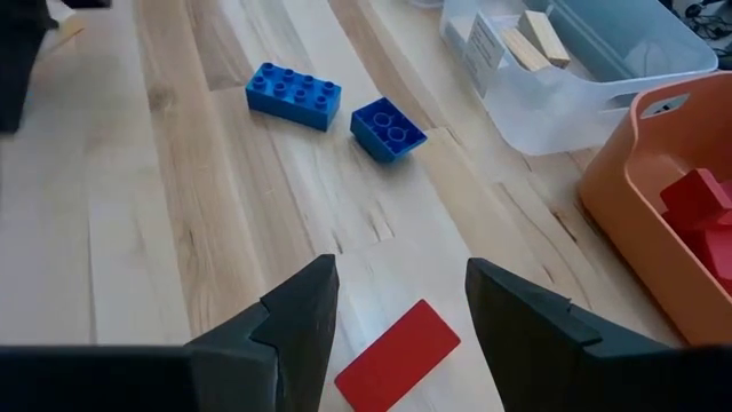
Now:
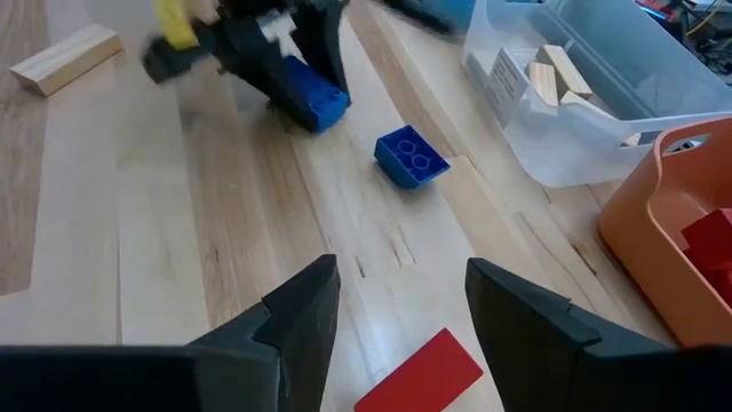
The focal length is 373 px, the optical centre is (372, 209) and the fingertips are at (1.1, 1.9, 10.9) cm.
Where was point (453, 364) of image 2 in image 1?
[430, 334]
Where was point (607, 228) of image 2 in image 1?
[587, 194]
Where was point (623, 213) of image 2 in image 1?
[602, 178]
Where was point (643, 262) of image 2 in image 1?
[621, 226]
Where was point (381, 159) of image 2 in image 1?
[357, 133]
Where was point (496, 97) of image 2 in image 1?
[475, 66]
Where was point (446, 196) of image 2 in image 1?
[425, 167]
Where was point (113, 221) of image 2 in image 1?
[82, 209]
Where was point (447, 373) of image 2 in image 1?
[425, 343]
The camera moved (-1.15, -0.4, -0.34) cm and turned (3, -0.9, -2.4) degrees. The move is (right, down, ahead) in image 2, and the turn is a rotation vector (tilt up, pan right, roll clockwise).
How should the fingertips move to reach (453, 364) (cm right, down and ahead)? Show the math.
Same point in image 1: (430, 334)
Lens distortion: small
Corrected for the turn = (430, 334) rotated by (-3, 0.9, 2.4) degrees = (431, 359)
Disparity in x = 431 − 453 = -22 px
Pixels from centre = 431 − 372 = 59 px
Depth = (focal length × move right − pixels from centre × move ahead) ÷ disparity = (373 × (-1.15) − 59 × (-0.34)) ÷ (-22) = (-428.95 − (-20.06)) ÷ (-22) = -408.89 ÷ (-22) = 18.6 cm
Right of the camera = (x − centre x) × depth ÷ focal length = (453 − 372) × 18.6 ÷ 373 = 4.0 cm
Down from the camera = (y − centre y) × depth ÷ focal length = (364 − 209) × 18.6 ÷ 373 = 7.7 cm
Offset = (right, down, depth) − fingertips = (4.0, 7.7, 18.6) − (1.1, 1.9, 10.9) = (2.9, 5.8, 7.7) cm
Between the fingers? no
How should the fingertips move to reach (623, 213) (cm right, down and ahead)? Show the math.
Same point in image 1: (602, 178)
Lens distortion: small
Corrected for the turn = (602, 178) rotated by (-3, 0.9, 2.4) degrees = (610, 207)
Disparity in x = 610 − 623 = -13 px
Pixels from centre = 610 − 372 = 238 px
Depth = (focal length × move right − pixels from centre × move ahead) ÷ disparity = (373 × (-1.15) − 238 × (-0.34)) ÷ (-13) = (-428.95 − (-80.92)) ÷ (-13) = -348.03 ÷ (-13) = 26.8 cm
Right of the camera ≈ 18.3 cm
Down from the camera ≈ 0.3 cm
Offset = (right, down, depth) − fingertips = (18.3, 0.3, 26.8) − (1.1, 1.9, 10.9) = (17.2, -1.6, 15.9) cm
Between the fingers? no
